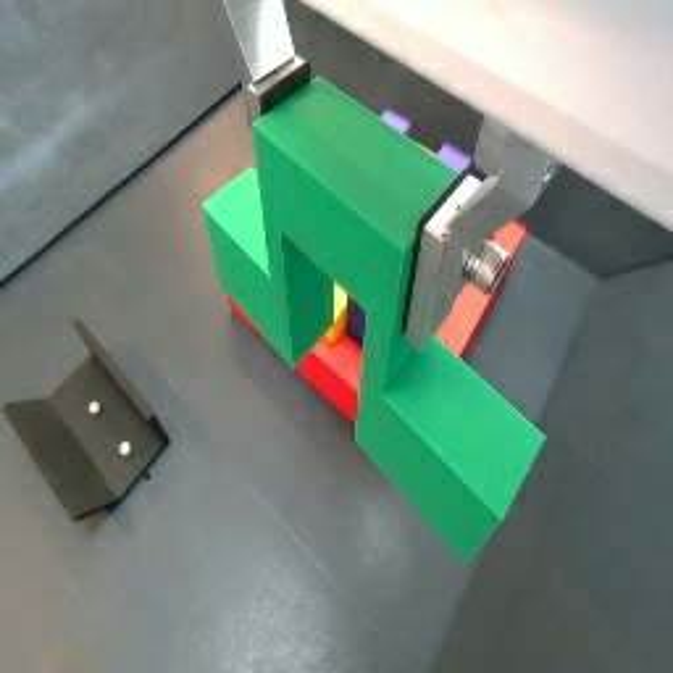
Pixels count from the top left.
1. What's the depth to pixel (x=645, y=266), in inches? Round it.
Around 17in
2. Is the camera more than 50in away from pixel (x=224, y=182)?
No
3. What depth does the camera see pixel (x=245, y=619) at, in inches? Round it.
Around 13in
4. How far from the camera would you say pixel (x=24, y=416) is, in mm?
Around 373mm
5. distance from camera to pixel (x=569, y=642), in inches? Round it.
Around 10in
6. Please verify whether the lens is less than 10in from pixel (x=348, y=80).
No
